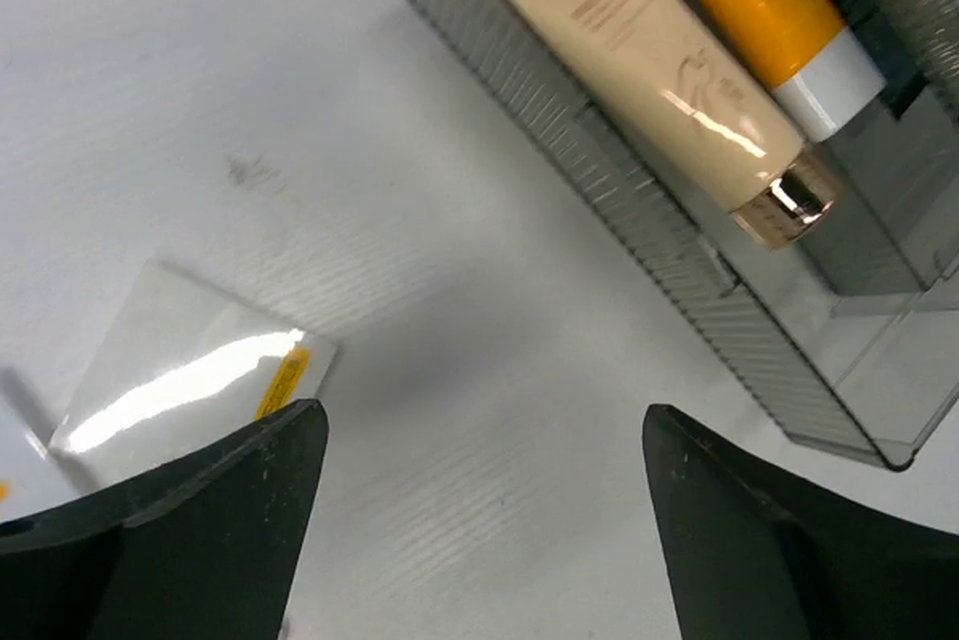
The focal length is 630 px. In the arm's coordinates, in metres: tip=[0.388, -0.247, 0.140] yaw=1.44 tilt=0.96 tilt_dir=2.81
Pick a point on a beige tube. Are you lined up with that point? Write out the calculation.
Beige tube: at (601, 5)
Going straight down, the gripper lands at: (416, 399)
Error right in the image ≈ 0.047 m
Error up in the image ≈ 0.130 m
Image right, in the arm's axes = (cos(yaw), sin(yaw)) = (cos(1.44), sin(1.44)) = (0.130, 0.991)
Image up, in the arm's axes = (-sin(yaw), cos(yaw)) = (-0.991, 0.130)
Move = error right · image right + error up · image up = 0.047 · (0.130, 0.991) + 0.130 · (-0.991, 0.130) = (-0.123, 0.063) m
New position = tip + move = (0.388, -0.247) + (-0.123, 0.063) = (0.265, -0.184) m
Distance to move = √((-0.123)² + 0.063²) = 0.138 m
Lined up (within 0.02 m)? 0.138 ≥ 0.02, so no
